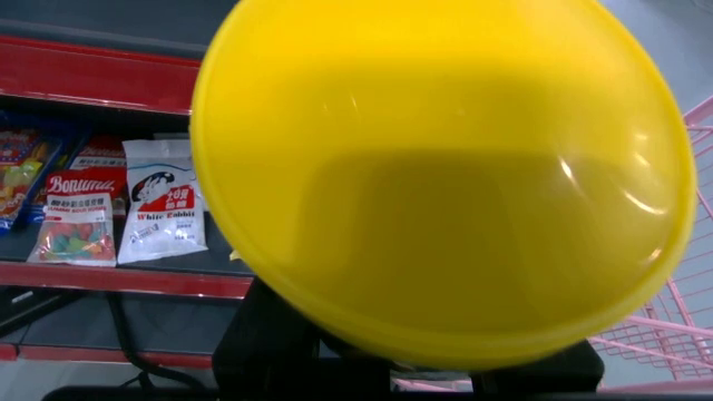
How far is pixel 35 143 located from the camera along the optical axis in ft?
2.14

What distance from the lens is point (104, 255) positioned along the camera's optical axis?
0.59m

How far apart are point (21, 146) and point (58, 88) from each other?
0.54 meters

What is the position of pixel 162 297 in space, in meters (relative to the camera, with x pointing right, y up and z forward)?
(-0.500, -0.253, 0.948)

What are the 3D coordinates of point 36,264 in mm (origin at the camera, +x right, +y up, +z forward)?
(-499, -100, 572)

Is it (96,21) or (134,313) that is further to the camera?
(134,313)

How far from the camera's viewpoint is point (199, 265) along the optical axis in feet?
1.97

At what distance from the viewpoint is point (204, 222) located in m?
0.63

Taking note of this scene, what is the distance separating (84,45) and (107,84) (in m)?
0.03

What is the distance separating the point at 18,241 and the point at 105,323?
1.346ft

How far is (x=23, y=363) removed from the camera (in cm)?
89.6

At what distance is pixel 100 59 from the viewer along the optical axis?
252 mm

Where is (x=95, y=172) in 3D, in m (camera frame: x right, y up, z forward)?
(-0.446, 0.050, 0.627)

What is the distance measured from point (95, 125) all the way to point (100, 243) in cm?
27.4

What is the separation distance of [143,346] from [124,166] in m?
0.50

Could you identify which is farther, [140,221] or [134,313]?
[134,313]

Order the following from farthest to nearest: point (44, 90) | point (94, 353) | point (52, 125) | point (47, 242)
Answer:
point (94, 353) → point (52, 125) → point (47, 242) → point (44, 90)

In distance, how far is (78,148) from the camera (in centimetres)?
68.1

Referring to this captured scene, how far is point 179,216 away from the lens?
2.005ft

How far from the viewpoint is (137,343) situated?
89.2 cm

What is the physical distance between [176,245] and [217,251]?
0.07 m

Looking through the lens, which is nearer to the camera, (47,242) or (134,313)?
(47,242)

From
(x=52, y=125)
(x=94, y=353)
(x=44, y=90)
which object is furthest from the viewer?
(x=94, y=353)
